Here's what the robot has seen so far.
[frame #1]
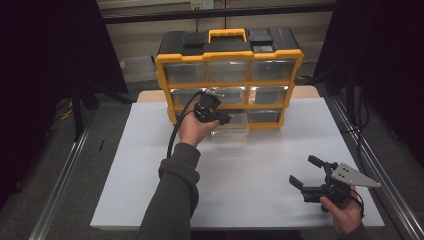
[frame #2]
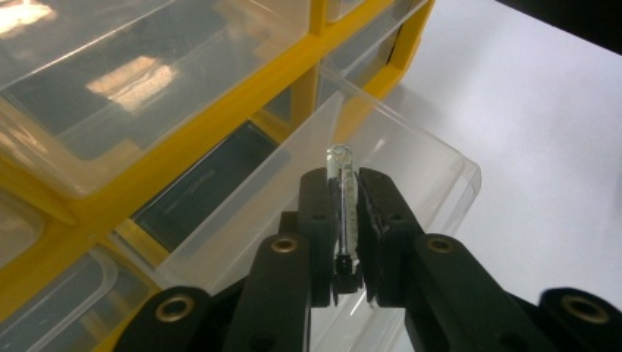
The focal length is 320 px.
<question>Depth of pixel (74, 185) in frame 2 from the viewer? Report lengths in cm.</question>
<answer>9.4 centimeters</answer>
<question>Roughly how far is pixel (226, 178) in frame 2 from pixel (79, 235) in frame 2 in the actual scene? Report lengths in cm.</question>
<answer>13.8 centimeters</answer>
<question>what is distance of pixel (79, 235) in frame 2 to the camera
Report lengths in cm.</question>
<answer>9.6 centimeters</answer>
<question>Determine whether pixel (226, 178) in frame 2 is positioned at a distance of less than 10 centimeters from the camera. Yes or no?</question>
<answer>No</answer>
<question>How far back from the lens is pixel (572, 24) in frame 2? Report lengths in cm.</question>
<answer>39.1 centimeters</answer>
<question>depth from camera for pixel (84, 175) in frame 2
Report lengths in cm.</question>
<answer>9.7 centimeters</answer>
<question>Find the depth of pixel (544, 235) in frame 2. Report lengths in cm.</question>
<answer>24.1 centimeters</answer>
